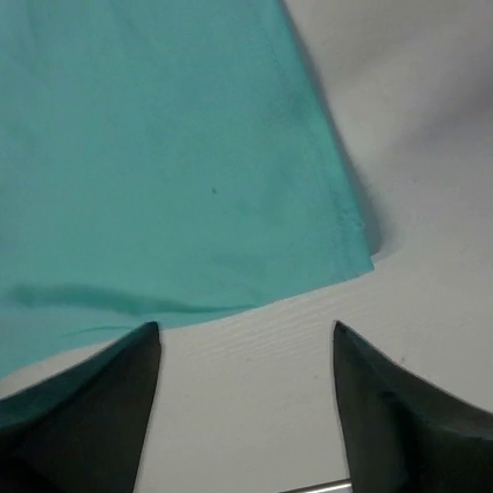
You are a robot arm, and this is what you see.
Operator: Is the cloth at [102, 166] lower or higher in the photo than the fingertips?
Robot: Higher.
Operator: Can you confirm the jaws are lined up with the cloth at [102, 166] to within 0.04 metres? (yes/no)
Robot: No.
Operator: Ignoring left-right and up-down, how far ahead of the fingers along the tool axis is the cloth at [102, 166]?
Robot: 123 millimetres.
